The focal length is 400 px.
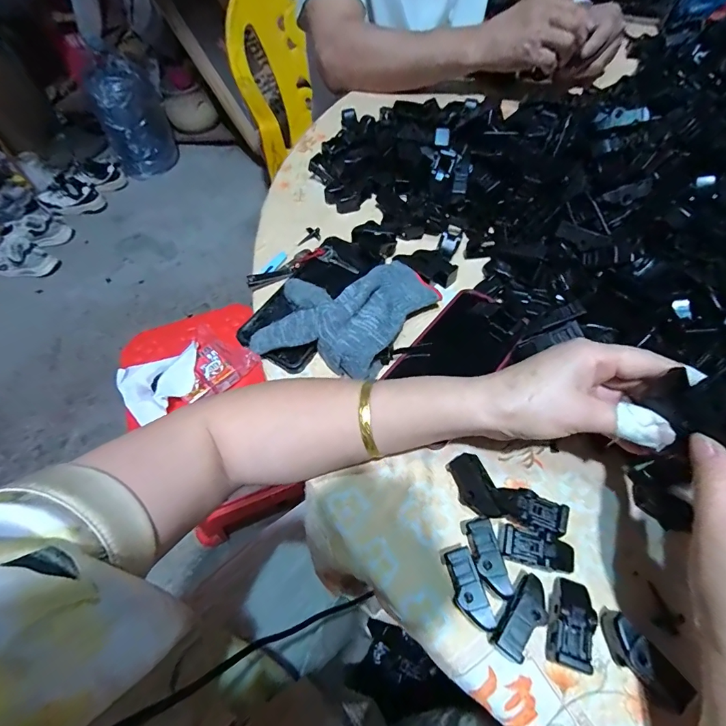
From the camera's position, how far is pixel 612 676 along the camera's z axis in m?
0.244

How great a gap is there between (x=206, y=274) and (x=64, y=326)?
58.6cm

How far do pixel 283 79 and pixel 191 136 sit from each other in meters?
1.142

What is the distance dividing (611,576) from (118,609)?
1.004 feet

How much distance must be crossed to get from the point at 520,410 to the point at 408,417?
0.068m

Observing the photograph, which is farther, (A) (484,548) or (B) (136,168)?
(B) (136,168)

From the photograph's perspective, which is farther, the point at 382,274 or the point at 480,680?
the point at 382,274

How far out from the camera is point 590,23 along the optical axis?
56.0cm

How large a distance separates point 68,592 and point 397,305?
29.9 cm

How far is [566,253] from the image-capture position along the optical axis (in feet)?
1.279

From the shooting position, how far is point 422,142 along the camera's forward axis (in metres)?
0.474

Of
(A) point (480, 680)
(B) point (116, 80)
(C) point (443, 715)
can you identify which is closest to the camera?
(A) point (480, 680)

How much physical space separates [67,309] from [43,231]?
0.450 m

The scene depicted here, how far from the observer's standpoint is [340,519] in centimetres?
29.8

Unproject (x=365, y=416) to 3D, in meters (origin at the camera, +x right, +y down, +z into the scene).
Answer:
(0.002, 0.036, 0.271)

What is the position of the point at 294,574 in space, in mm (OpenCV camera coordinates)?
(-87, 268, 506)

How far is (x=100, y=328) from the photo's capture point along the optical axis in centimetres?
158.3

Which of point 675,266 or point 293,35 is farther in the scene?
point 293,35

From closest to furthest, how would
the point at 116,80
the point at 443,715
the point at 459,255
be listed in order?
the point at 459,255
the point at 443,715
the point at 116,80

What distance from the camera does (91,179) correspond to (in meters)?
1.899

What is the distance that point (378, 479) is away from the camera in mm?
311

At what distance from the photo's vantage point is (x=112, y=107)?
178.2 centimetres

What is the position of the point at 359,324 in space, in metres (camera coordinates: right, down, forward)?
(-0.003, -0.034, 0.348)
